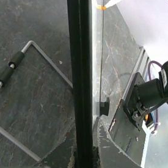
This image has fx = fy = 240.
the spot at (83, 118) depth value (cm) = 7.8
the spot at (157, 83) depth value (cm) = 55.1
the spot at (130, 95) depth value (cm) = 55.5
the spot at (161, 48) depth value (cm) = 82.9
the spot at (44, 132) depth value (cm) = 29.9
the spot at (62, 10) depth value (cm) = 45.9
